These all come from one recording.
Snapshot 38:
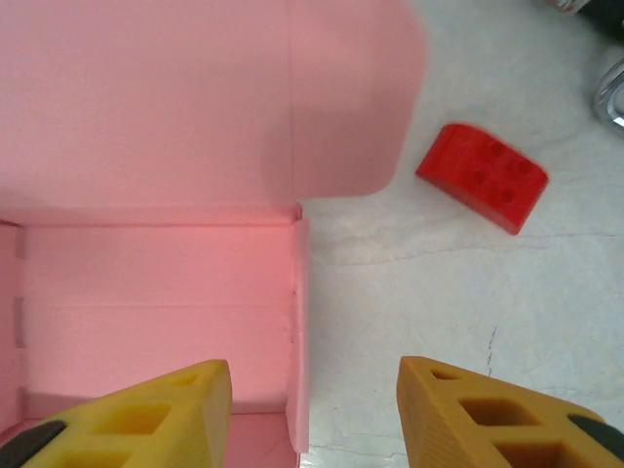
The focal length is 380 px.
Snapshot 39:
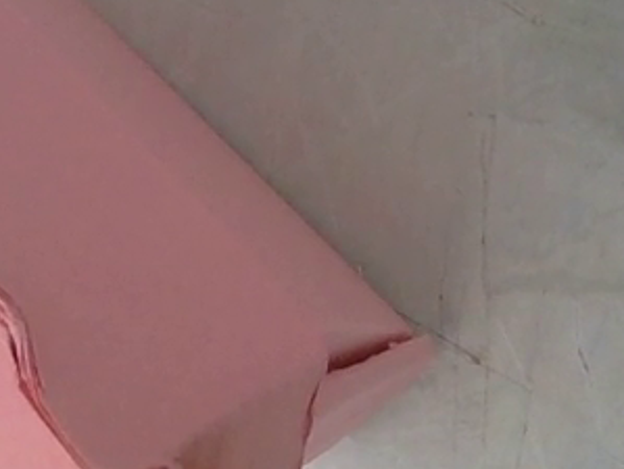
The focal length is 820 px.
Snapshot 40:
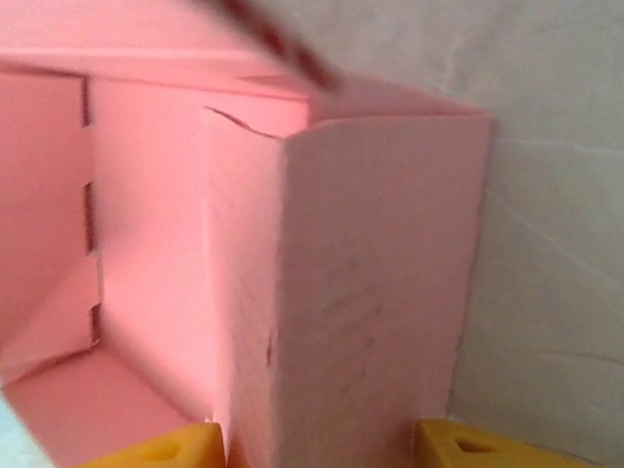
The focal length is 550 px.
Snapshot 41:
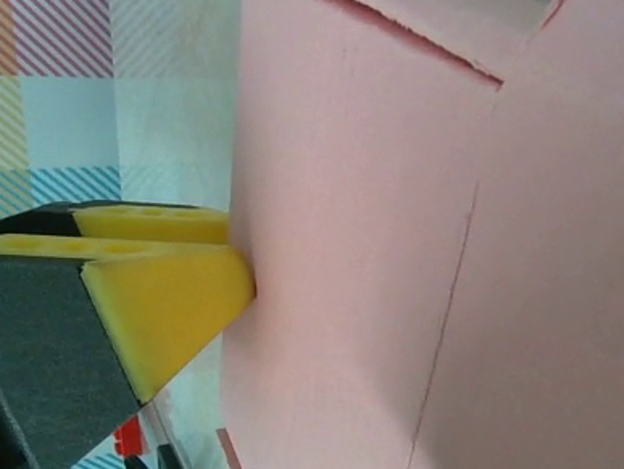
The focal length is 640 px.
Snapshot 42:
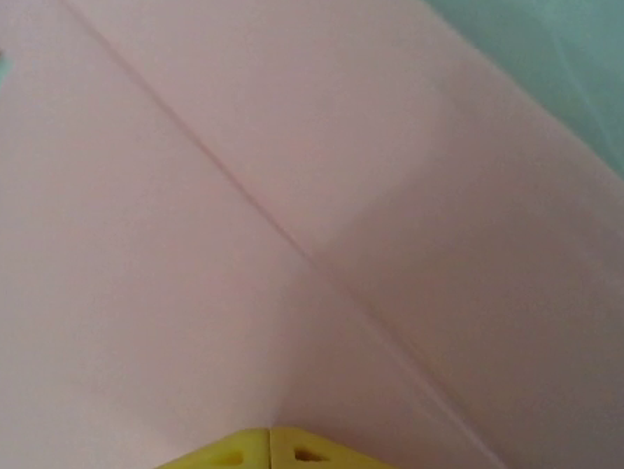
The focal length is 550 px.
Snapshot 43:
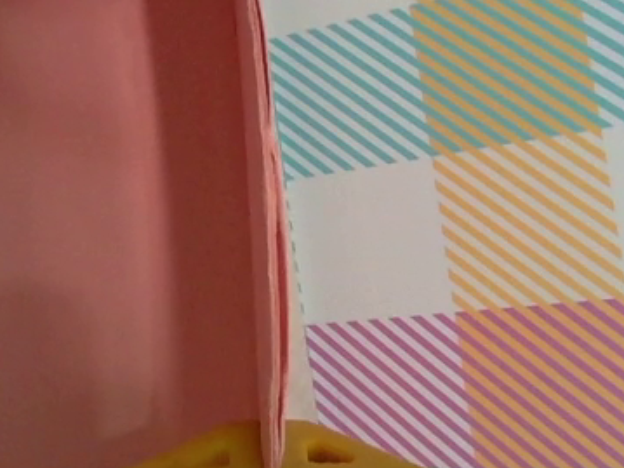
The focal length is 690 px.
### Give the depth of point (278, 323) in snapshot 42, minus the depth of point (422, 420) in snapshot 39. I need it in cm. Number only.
-11.5

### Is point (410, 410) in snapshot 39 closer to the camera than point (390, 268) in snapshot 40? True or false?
false

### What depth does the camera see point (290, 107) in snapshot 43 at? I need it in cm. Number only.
40.4

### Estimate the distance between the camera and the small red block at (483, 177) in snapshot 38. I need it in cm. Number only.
18.8

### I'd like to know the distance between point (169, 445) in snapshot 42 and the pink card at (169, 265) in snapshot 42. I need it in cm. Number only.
3.5

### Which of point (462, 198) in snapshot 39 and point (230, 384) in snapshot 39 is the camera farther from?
point (462, 198) in snapshot 39

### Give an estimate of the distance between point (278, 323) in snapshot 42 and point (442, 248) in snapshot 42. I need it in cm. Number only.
3.0

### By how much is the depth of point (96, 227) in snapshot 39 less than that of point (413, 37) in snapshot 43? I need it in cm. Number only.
29.3

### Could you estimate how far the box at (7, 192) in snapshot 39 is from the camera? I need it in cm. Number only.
8.5

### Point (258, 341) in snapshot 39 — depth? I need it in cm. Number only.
9.0

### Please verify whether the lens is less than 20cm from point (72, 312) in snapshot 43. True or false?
true

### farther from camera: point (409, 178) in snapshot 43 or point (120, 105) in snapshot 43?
point (409, 178) in snapshot 43

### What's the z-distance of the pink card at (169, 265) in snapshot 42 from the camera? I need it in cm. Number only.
9.9

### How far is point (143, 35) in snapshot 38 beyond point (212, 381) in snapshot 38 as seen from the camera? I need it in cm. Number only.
12.4

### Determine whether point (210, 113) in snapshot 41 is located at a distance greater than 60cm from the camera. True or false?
false

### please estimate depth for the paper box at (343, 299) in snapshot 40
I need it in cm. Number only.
7.2

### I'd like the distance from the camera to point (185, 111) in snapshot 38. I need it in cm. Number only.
20.3

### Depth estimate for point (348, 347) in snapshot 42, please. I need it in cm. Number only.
9.0

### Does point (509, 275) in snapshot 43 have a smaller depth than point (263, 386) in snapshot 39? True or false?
false

